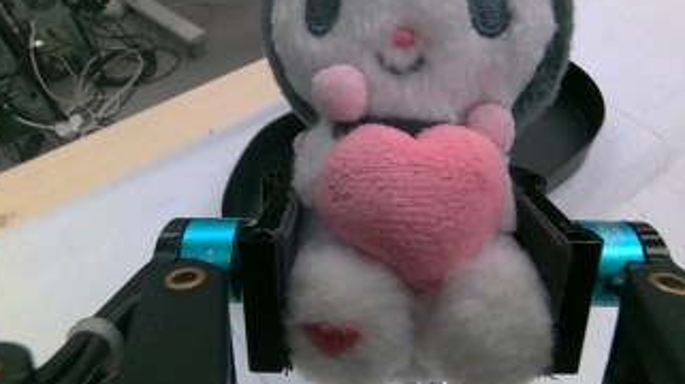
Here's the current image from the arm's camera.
Is the pink heart's width under 6 centimeters?
(A) Yes (B) No
A
